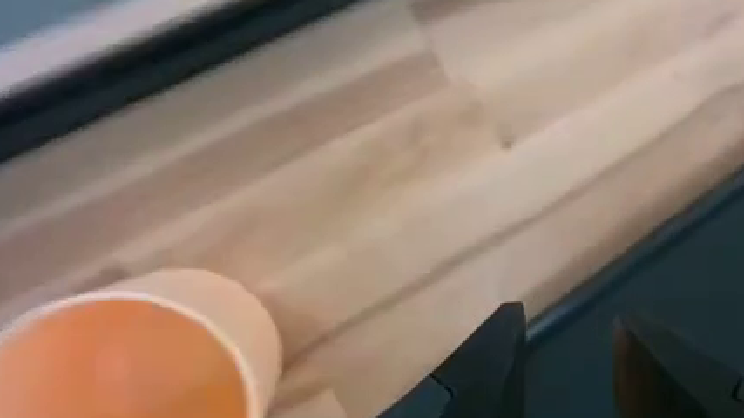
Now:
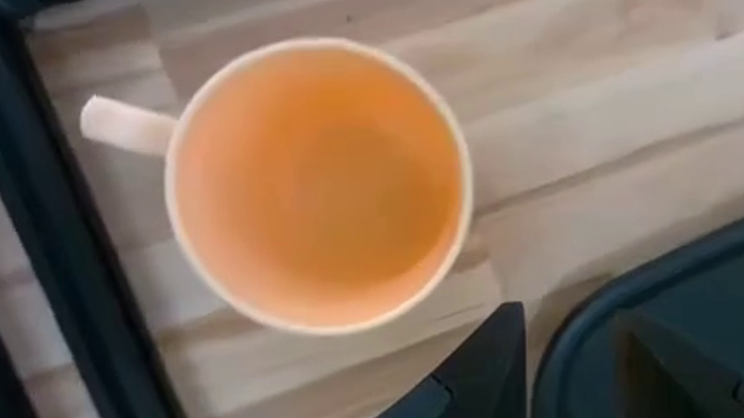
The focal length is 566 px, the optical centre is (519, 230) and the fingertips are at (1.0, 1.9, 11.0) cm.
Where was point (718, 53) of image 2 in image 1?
[509, 159]
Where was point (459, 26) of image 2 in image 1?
[253, 186]
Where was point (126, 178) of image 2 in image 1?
out of view
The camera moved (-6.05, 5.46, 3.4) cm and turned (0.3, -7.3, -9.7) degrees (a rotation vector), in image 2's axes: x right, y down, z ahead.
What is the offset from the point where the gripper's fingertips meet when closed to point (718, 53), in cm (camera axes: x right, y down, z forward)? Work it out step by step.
In image 1: (509, 159)
Lens distortion: small
With the camera's turn undone = (509, 159) rotated by (-0.3, 7.3, 9.7) degrees = (593, 167)
Disparity in x = 593 - 718 = -125 px
Pixels from centre = 593 - 519 = 74 px
Depth = (focal length * move right - pixels from centre * move ahead) / disparity = (566 * (-6.05) - 74 * 3.4) / (-125) = (-3424.3 - 251.6) / (-125) = -3675.9 / (-125) = 29.4 cm
Right of the camera = (x - centre x) * depth / focal length = (718 - 519) * 29.4 / 566 = 10.3 cm
Down from the camera = (y - centre y) * depth / focal length = (53 - 230) * 29.4 / 566 = -9.2 cm
Offset = (right, down, depth) - fingertips = (10.3, -9.2, 29.4) - (1.0, 1.9, 11.0) = (9.3, -11.1, 18.4) cm
Is that point where the fingertips would close? no
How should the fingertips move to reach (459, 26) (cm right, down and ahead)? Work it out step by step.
In image 1: (253, 186)
Lens distortion: small
With the camera's turn undone = (253, 186) rotated by (-0.3, 7.3, 9.7) degrees = (346, 155)
Disparity in y = 155 - 26 = 129 px
Pixels from centre = 155 - 230 = -75 px
Depth = (focal length * move down - pixels from centre * move ahead) / disparity = (566 * 5.46 - (-75) * 3.4) / 129 = (3090.36 - (-255)) / 129 = 3345.36 / 129 = 25.9 cm
Right of the camera = (x - centre x) * depth / focal length = (459 - 519) * 25.9 / 566 = -2.7 cm
Down from the camera = (y - centre y) * depth / focal length = (26 - 230) * 25.9 / 566 = -9.3 cm
Offset = (right, down, depth) - fingertips = (-2.7, -9.3, 25.9) - (1.0, 1.9, 11.0) = (-3.7, -11.2, 14.9) cm
Is that point where the fingertips would close? no
